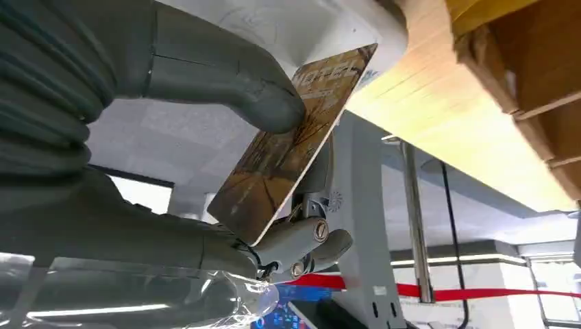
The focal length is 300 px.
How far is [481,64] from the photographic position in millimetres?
88

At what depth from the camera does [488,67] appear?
91 millimetres

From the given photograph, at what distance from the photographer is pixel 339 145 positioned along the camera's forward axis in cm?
135.9

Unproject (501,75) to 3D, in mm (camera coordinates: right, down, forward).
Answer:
(69, -30, 96)

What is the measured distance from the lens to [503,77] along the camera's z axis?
98 millimetres

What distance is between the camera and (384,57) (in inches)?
5.84

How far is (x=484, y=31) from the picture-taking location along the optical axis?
3.98 inches

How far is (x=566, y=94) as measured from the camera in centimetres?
8.6

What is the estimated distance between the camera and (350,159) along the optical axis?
4.187 feet

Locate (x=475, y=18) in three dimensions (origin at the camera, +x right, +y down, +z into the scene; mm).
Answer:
(57, -45, 90)
